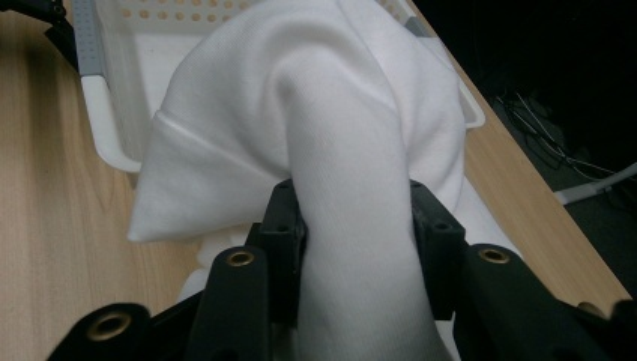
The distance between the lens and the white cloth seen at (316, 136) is 8.1 centimeters.
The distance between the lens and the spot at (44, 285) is 19.1 centimeters.
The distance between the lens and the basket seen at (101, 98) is 17.3 centimeters.
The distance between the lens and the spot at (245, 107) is 9.3 centimeters.
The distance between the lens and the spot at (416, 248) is 7.8 centimeters.
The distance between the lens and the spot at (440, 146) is 11.9 centimeters.
